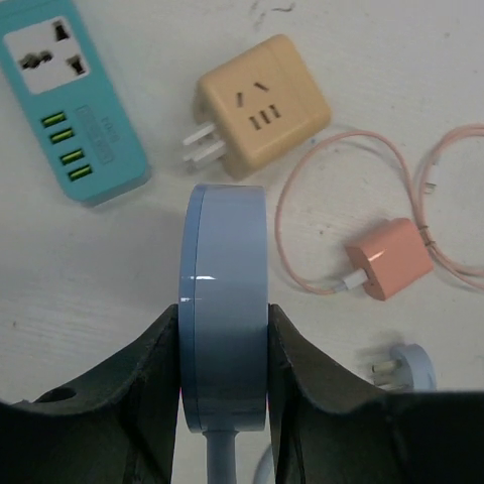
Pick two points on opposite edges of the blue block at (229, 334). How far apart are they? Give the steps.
True size ~ 2.7 cm
Edges: (178, 334), (267, 334)
Apparent size = 267 - 178 = 89 px
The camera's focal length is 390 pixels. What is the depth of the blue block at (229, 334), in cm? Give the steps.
Distance = focal length * true size / apparent size = 390 * 2.7 / 89 = 11.8 cm
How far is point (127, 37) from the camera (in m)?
0.24
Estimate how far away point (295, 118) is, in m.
0.21
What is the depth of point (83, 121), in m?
0.21
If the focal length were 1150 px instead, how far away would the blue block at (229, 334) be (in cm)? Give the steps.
Distance = focal length * true size / apparent size = 1150 * 2.7 / 89 = 34.9 cm
